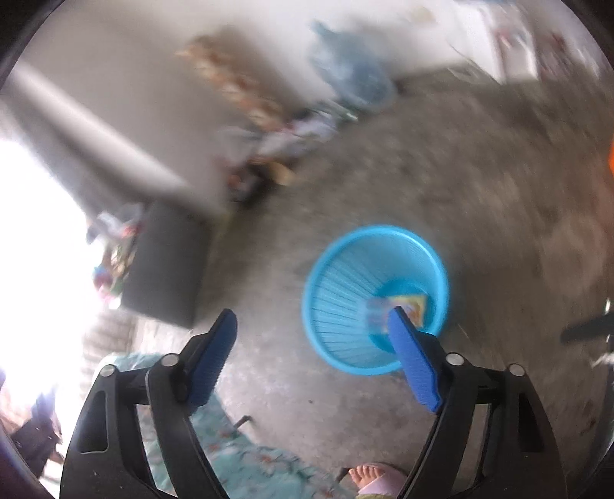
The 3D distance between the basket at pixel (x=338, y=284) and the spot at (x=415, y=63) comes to 1.18 m.
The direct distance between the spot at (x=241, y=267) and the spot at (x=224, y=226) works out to 0.39 m.
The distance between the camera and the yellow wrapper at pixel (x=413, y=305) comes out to 0.51 m.
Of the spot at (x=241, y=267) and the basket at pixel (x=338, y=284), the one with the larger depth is the spot at (x=241, y=267).
